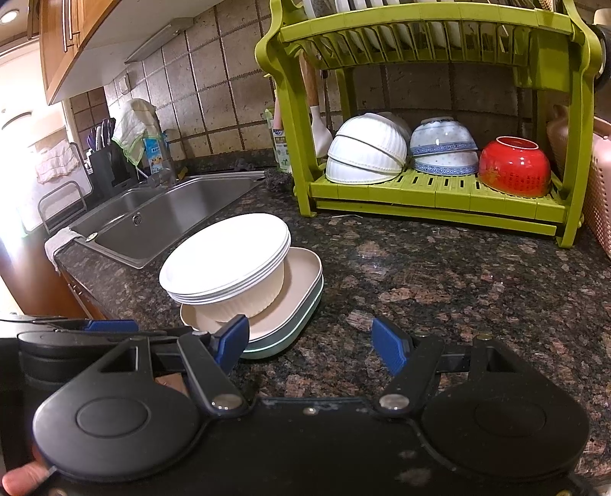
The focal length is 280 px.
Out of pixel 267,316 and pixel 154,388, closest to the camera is pixel 154,388.
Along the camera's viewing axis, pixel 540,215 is 28.3 centimetres out.
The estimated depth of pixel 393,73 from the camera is 51.6 centimetres.
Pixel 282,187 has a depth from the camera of 57.7 centimetres.
